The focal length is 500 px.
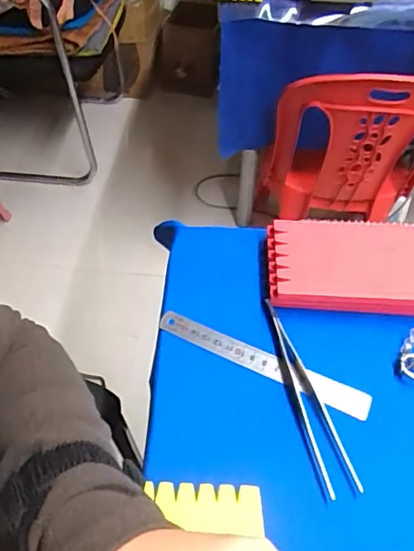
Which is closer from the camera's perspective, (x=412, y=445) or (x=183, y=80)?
(x=412, y=445)

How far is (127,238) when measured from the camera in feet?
4.688

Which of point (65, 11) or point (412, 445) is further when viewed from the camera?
point (65, 11)

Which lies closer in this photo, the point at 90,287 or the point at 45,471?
the point at 45,471

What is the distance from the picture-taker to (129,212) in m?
1.494

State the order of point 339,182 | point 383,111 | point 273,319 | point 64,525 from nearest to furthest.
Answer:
point 64,525, point 273,319, point 383,111, point 339,182

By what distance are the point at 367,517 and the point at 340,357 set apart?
117 millimetres

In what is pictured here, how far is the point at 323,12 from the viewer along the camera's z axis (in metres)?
0.859

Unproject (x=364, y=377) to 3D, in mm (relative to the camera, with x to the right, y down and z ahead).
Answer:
(122, 79, 408)

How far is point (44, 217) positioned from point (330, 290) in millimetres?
1267

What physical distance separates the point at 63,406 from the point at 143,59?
5.835 ft

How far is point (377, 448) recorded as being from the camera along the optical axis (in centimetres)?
37.3

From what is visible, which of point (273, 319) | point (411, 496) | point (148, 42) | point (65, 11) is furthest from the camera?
point (148, 42)

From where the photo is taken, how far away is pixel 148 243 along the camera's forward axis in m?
1.417

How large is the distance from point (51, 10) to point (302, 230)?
1061mm

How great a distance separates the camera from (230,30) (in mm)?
903

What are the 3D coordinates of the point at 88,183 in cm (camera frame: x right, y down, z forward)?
(-39.0, -30.1, 160.2)

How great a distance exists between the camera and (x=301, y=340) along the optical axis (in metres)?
0.430

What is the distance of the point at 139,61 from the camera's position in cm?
182.7

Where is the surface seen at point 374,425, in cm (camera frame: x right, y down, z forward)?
(12.1, 10.8, 38.4)

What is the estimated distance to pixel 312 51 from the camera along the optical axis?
94.1 cm

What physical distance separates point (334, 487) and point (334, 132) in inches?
29.88

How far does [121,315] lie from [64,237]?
33.3cm
